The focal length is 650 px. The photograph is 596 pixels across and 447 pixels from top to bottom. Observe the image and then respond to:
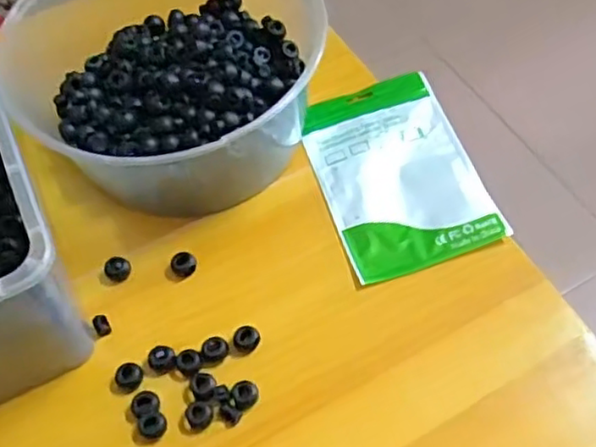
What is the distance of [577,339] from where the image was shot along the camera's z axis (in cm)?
42.5

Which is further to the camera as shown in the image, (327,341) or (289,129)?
(289,129)

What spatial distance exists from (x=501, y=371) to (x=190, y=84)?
0.303 meters

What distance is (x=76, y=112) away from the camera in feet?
1.655

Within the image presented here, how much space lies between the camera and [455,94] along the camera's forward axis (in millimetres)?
1155

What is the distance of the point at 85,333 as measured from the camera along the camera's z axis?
0.441m

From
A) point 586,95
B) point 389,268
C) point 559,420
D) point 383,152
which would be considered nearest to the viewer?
point 559,420

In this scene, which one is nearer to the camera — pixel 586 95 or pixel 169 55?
pixel 169 55

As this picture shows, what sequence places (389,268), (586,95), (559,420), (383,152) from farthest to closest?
(586,95)
(383,152)
(389,268)
(559,420)

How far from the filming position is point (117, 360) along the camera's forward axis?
0.444m

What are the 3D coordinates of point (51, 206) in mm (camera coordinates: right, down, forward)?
(-193, -12, 528)

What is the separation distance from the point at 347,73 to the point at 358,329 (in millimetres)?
233

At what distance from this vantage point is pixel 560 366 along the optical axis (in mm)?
423

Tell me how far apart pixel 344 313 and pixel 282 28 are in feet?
0.787

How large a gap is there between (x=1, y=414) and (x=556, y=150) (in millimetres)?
1272

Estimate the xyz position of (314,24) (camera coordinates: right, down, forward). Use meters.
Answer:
(0.012, -0.142, 0.473)

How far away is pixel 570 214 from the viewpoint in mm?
1035

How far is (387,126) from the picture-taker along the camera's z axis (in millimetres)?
524

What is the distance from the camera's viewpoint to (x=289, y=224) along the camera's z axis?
49.0 centimetres

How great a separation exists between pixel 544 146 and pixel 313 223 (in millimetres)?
1092

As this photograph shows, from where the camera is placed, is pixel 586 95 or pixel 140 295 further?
pixel 586 95

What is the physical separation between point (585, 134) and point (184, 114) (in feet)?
3.714

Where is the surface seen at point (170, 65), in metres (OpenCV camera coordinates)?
(-0.096, -0.119, 0.507)
